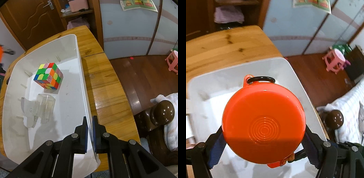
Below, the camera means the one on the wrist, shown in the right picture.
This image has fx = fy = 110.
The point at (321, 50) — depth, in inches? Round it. 64in
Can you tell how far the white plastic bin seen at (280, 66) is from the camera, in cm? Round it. 28cm
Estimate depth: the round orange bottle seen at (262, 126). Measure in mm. 80mm
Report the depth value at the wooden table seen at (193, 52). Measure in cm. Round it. 30cm
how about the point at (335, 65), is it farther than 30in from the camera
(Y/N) Y
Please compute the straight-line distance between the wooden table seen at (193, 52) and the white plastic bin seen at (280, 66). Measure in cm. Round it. 33cm
